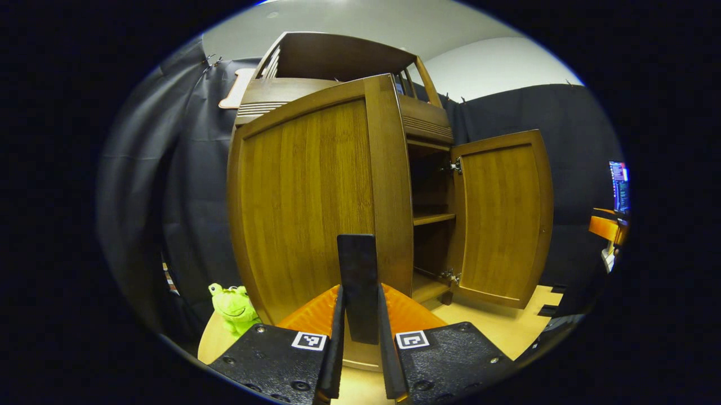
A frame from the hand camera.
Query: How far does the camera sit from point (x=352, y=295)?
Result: Point (x=352, y=295) appears at a camera distance of 10.9 cm.
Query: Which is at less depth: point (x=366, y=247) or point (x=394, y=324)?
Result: Weighing point (x=366, y=247) against point (x=394, y=324) for camera distance, the nearer is point (x=394, y=324).
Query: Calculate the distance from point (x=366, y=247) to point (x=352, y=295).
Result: As the crow flies, point (x=366, y=247) to point (x=352, y=295) is 4.0 cm.
